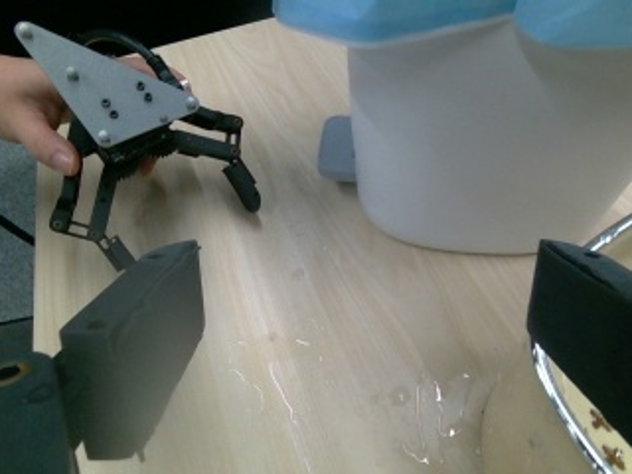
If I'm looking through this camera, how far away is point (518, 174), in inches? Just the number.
9.2

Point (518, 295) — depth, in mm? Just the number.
283

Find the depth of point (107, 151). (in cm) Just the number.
27.5

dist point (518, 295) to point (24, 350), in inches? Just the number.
15.3

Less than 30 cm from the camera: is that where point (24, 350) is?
no

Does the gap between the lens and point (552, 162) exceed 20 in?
no

